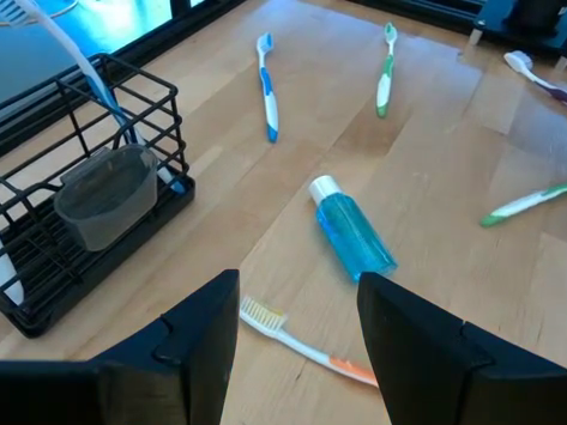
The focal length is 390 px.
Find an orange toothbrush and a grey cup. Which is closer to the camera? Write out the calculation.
Orange toothbrush: at (301, 345), depth ≈ 24.7 cm
Grey cup: at (104, 198), depth ≈ 21.1 cm
Comparison: 21.1 < 24.7
Closer: grey cup
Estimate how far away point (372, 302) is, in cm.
9.5
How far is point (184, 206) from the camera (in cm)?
31.3
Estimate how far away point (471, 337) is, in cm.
6.8
